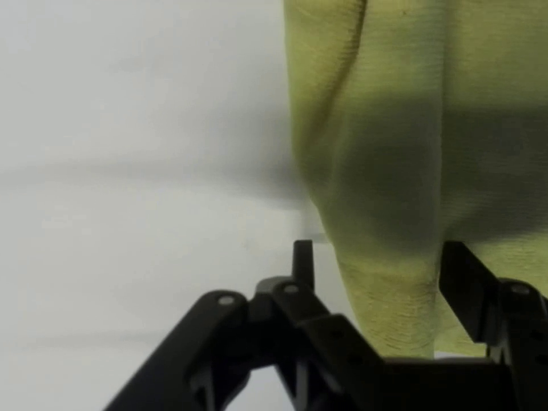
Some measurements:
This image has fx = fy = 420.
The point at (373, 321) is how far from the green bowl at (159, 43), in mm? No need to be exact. I'd need a view that shows the green bowl, and this one doesn't.
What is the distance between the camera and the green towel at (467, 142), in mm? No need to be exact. Roughly 156 mm from the viewpoint.
